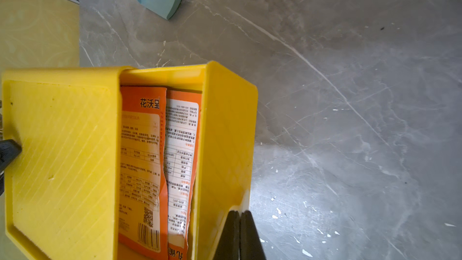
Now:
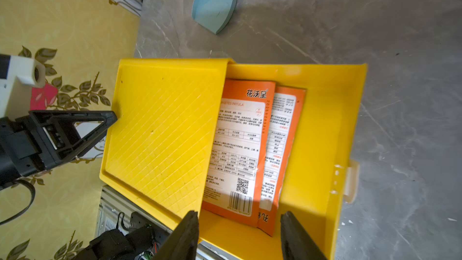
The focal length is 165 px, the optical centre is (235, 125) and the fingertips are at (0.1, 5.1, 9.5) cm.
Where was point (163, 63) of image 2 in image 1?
[52, 77]
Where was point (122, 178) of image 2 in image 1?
[31, 237]
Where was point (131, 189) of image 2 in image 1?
[39, 253]
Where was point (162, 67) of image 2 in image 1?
[50, 82]
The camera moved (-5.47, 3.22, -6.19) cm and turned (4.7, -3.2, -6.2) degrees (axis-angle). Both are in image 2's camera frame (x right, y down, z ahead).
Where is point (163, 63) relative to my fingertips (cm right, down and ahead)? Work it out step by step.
Match in image 1: (52, 77)
Lens distortion: small
Without the rotation = (52, 77) rotated by (-4.7, 3.2, 6.2) degrees = (80, 76)
Parallax in x = 80 - 163 = -83 px
Pixels from centre = 80 - 235 = -155 px
Depth = (focal length · move right - pixels from centre · move ahead) / parallax = (165 · (-5.47) - (-155) · (-6.19)) / (-83) = (-902.55 - 959.45) / (-83) = -1862 / (-83) = 22.4 cm
Right of the camera ≈ -9.9 cm
Down from the camera ≈ -7.9 cm
From the fingertips = (right, down, depth) - fingertips = (-9.9, -7.9, 22.4) - (0.1, 5.1, 9.5) = (-10.0, -13.0, 12.9) cm
Between the fingers? no
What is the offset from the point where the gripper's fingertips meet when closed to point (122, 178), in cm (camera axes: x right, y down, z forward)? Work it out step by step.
Match in image 1: (31, 237)
Lens distortion: small
Without the rotation = (31, 237) rotated by (-4.7, 3.2, 6.2) degrees = (32, 227)
Parallax in x = 32 - 122 = -90 px
Pixels from centre = 32 - 235 = -203 px
Depth = (focal length · move right - pixels from centre · move ahead) / parallax = (165 · (-5.47) - (-203) · (-6.19)) / (-90) = (-902.55 - 1256.57) / (-90) = -2159.12 / (-90) = 24.0 cm
Right of the camera ≈ -16.6 cm
Down from the camera ≈ 7.3 cm
From the fingertips = (right, down, depth) - fingertips = (-16.6, 7.3, 24.0) - (0.1, 5.1, 9.5) = (-16.7, 2.2, 14.5) cm
Between the fingers? no
